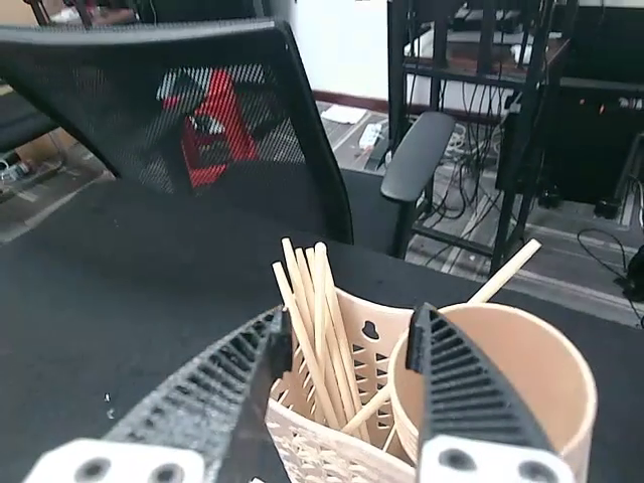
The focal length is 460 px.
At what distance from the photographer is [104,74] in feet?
1.549

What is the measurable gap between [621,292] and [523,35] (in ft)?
2.475

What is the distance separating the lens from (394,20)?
1.152 metres

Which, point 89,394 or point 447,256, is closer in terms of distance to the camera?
point 89,394

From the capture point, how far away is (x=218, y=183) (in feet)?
1.959

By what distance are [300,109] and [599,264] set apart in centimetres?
125.8

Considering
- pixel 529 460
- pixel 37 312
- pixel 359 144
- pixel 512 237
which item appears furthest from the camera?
pixel 359 144

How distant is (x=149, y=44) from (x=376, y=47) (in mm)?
1873

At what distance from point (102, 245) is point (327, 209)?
28.0 cm

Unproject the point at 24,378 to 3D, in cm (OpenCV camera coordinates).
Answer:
(-27.3, 13.4, 42.8)

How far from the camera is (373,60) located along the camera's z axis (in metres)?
2.151

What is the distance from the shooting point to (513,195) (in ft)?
4.104

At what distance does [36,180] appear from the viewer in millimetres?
2104

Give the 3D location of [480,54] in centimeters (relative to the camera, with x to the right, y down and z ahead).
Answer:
(38.7, -42.6, 108.0)

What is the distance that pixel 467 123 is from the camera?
1.790 metres

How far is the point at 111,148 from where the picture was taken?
62.0cm

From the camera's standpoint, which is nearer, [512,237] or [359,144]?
[512,237]
